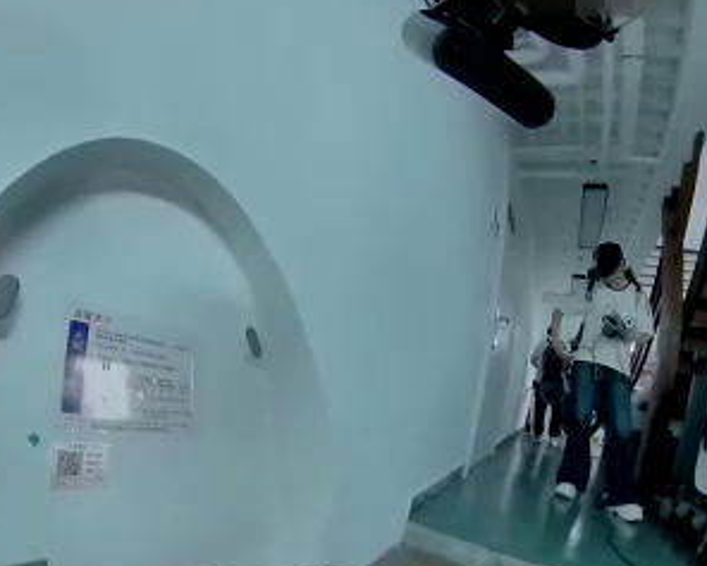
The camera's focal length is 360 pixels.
How far back from point (340, 80) is point (466, 485) along the optical axis?
Roughly 95.1 centimetres.
How far back from point (96, 426) is point (512, 548) along the optical axis?
Roughly 75.3 centimetres.
How far back from point (41, 199) is point (137, 345) along the optical axis?
Roughly 5.6 centimetres.
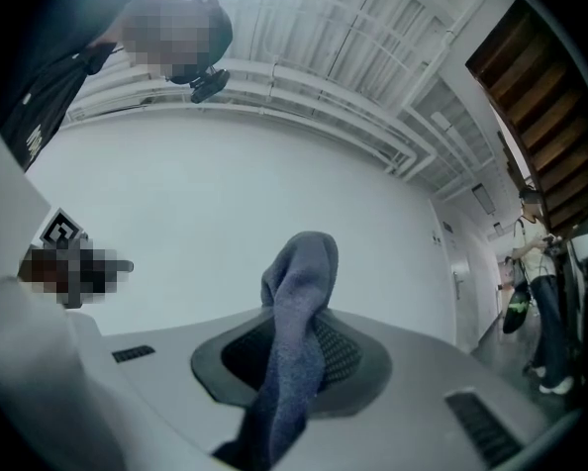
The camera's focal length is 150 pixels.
How far back from point (388, 278) is point (389, 240) along the optical axis?
Roughly 13.5 centimetres.
How far back from point (396, 215) is point (381, 169) along the optical axis?
Roughly 24.2 centimetres.
How far back from point (249, 128) is point (419, 170) along the optical axis?
Roughly 20.4 centimetres.
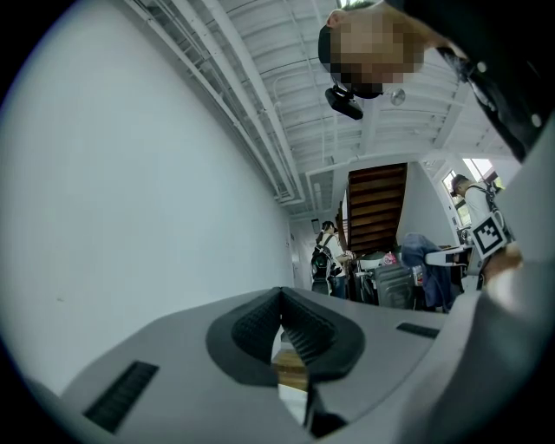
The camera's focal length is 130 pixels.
How far back from point (232, 185) is point (381, 199) along the optical axis?
Roughly 102.9 centimetres.
How far back from point (193, 235) is point (290, 135) along the optical axis?
Roughly 90.3 centimetres.
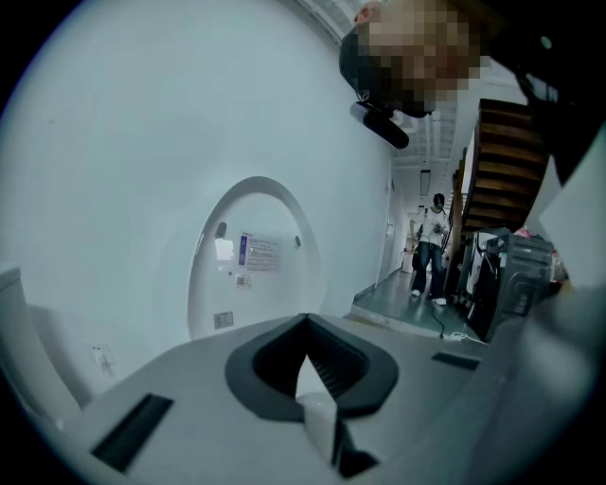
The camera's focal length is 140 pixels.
How far back from point (333, 267) is point (394, 314) along the optical axis?
Roughly 24.0 centimetres.
How far back from point (204, 189) is point (303, 231) along the optical axis?
Roughly 20.4 centimetres.
